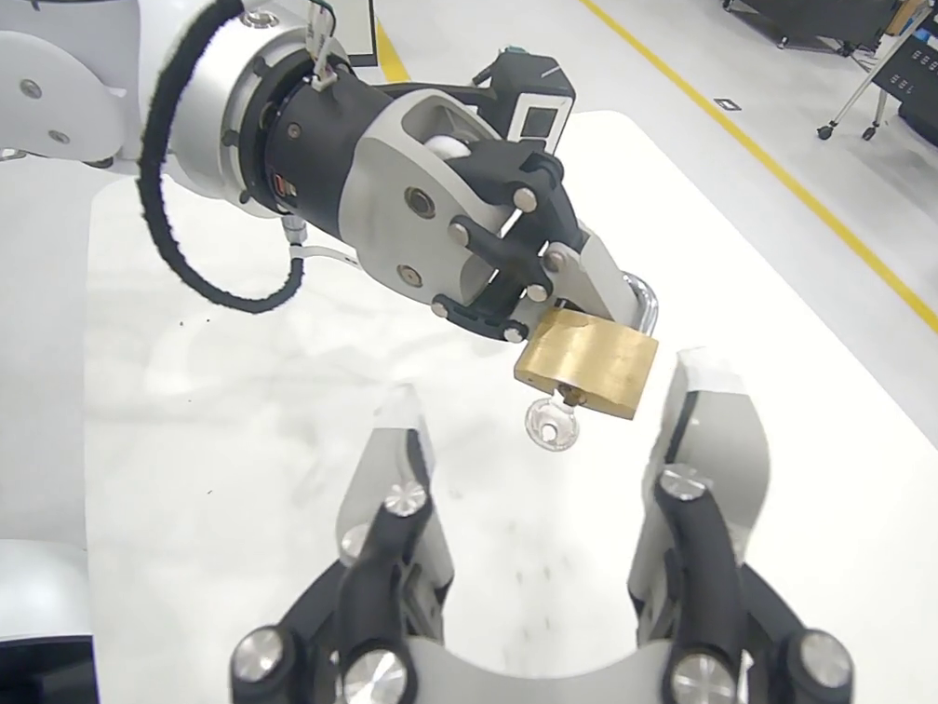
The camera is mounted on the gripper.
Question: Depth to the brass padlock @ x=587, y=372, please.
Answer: About 16.5 centimeters.

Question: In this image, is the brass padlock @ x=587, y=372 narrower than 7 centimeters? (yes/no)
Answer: yes

